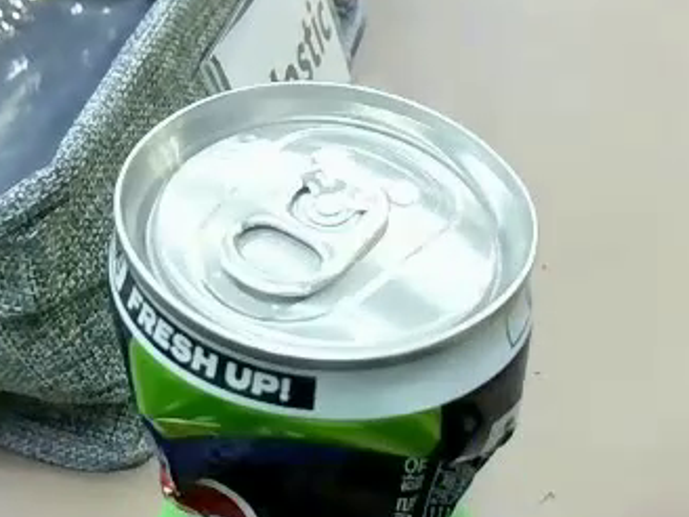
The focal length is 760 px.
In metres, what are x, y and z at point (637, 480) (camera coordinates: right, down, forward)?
(0.087, 0.064, 0.206)

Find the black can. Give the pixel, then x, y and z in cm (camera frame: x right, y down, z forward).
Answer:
[320,408], at (-0.3, 1.8, 9.3)

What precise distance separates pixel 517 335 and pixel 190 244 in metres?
0.046

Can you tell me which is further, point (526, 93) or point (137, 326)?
point (526, 93)

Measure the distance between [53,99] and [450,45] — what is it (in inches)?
7.52

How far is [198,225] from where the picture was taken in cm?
10.2

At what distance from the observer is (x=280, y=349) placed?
0.090 meters

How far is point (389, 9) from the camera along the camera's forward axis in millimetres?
392

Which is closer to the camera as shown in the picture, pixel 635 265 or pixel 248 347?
pixel 248 347

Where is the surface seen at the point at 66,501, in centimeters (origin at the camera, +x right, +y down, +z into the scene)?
(-8.0, 7.0, 20.2)

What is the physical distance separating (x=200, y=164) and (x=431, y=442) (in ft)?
0.169

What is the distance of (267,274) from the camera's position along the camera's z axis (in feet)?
0.318

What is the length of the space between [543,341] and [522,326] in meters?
0.145

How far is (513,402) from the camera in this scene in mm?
109

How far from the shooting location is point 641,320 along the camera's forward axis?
24.7cm

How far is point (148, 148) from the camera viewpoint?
109mm

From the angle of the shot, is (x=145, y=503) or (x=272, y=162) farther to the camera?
(x=145, y=503)

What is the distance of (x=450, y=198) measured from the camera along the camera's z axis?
110mm
